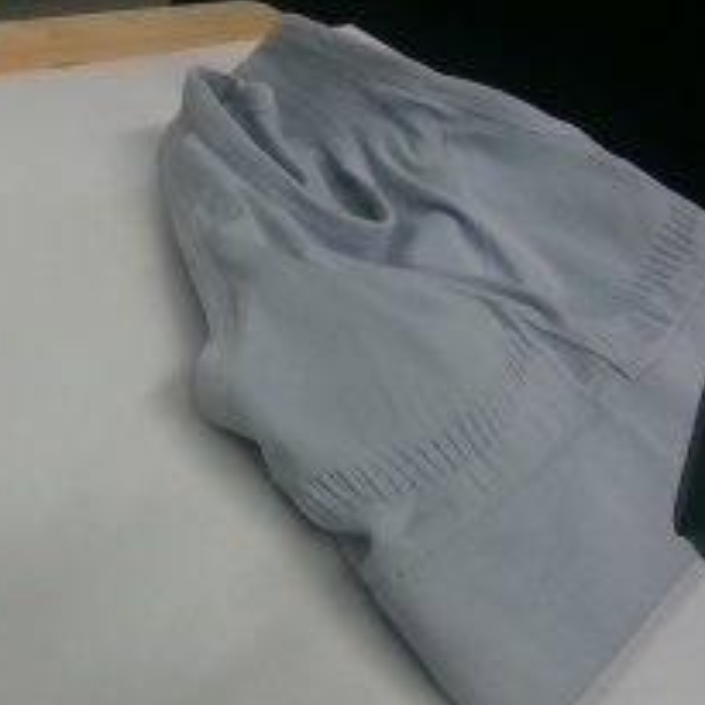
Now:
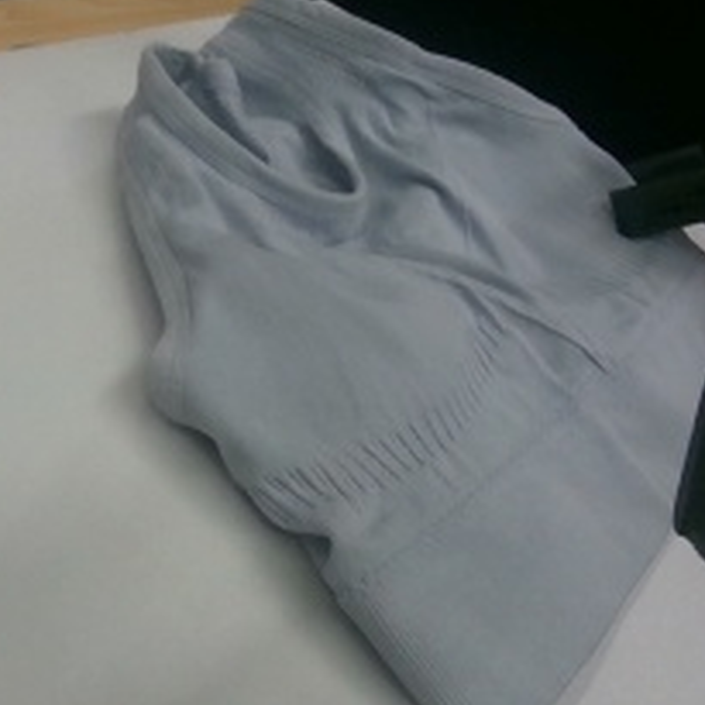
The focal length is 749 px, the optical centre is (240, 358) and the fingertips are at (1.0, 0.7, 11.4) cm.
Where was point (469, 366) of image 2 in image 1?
[502, 375]
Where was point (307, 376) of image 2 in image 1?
[345, 385]
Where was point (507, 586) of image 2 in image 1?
[535, 587]
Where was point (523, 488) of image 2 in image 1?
[556, 491]
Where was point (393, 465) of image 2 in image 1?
[428, 469]
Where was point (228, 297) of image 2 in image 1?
[271, 307]
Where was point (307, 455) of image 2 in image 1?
[347, 459]
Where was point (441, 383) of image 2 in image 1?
[476, 391]
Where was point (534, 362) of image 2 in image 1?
[562, 374]
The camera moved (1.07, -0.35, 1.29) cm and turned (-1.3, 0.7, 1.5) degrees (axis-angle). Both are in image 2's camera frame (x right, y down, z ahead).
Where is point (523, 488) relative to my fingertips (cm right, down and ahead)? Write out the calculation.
In image 1: (556, 491)
Lens distortion: small, but the point shifts too little to triangulate reliably
Estimated depth ≈ 26.2 cm
Right of the camera = (x - centre x) · depth / focal length = (523 - 240) · 26.2 / 749 = 9.9 cm
Down from the camera = (y - centre y) · depth / focal length = (488 - 358) · 26.2 / 749 = 4.5 cm
Offset = (right, down, depth) - fingertips = (9.9, 4.5, 26.2) - (1.0, 0.7, 11.4) = (8.9, 3.8, 14.8) cm
Would closing now pinch that exact spot? no
